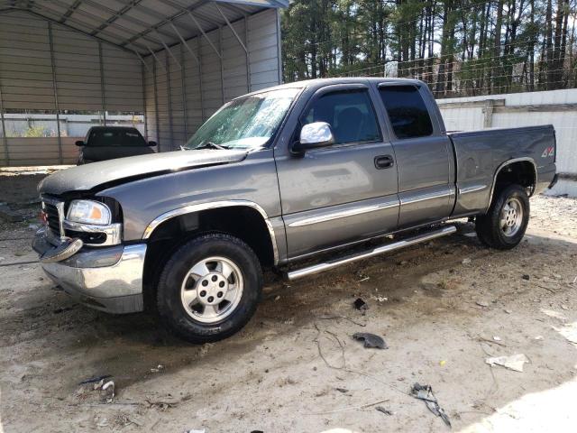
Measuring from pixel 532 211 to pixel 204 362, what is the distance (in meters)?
7.54

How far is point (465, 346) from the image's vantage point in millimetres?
3592

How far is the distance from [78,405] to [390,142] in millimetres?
3465

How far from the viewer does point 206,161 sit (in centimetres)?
359

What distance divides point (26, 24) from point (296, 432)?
825 inches

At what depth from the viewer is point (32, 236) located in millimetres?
7367

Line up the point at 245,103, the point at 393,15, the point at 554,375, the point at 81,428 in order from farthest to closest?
the point at 393,15 → the point at 245,103 → the point at 554,375 → the point at 81,428

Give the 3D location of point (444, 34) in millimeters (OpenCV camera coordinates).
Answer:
(7193, -8353, 21000)

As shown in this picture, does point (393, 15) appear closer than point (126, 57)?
No

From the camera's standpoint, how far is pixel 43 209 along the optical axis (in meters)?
3.96

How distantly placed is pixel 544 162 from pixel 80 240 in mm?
5677

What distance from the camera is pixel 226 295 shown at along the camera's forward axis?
12.2ft

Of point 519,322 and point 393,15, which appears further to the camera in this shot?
point 393,15

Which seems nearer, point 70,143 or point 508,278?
point 508,278

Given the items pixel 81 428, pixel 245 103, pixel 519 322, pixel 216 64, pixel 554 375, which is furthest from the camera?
pixel 216 64

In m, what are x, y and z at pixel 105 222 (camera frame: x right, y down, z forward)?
(-1.28, 0.04, 3.21)

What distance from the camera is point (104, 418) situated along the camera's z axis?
281 centimetres

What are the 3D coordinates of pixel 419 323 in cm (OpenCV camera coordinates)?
(115, 94, 402)

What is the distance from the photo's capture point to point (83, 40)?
1958 cm

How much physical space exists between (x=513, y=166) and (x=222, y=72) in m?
10.4

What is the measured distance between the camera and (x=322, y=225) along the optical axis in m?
4.04

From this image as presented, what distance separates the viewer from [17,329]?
4.04 metres

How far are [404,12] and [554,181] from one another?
2019cm
